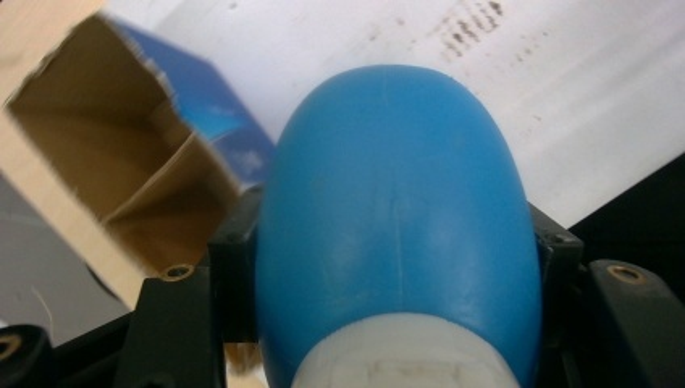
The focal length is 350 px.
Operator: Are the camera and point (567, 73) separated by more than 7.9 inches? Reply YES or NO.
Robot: YES
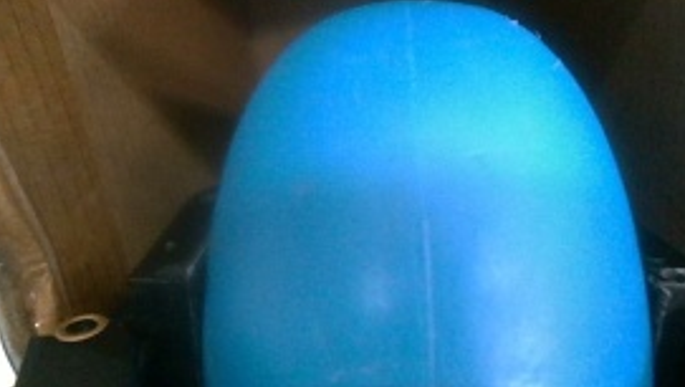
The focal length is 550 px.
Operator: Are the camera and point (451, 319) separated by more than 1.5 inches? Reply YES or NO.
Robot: YES
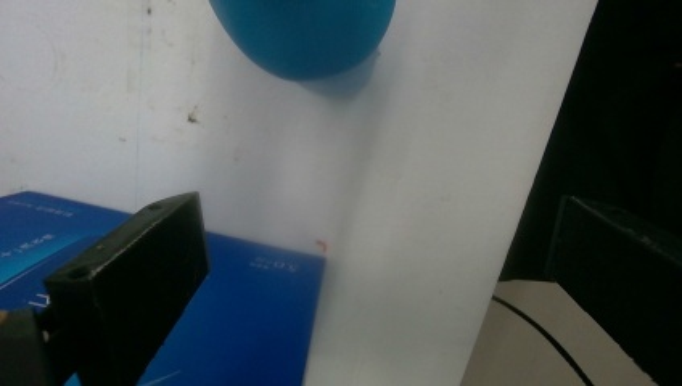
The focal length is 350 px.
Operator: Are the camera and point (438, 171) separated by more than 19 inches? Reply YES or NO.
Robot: NO
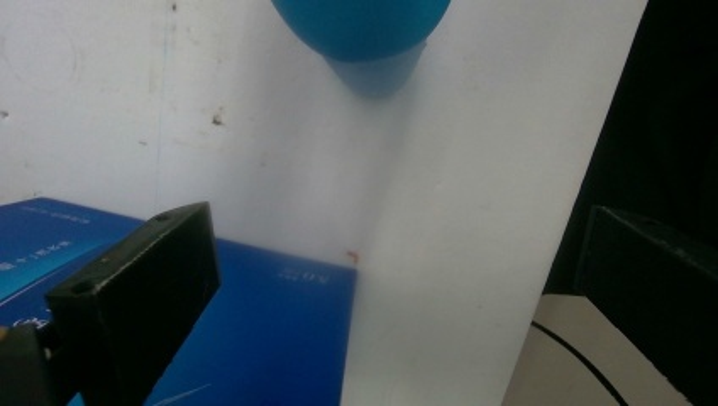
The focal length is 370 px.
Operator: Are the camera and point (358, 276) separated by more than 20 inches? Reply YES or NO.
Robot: NO
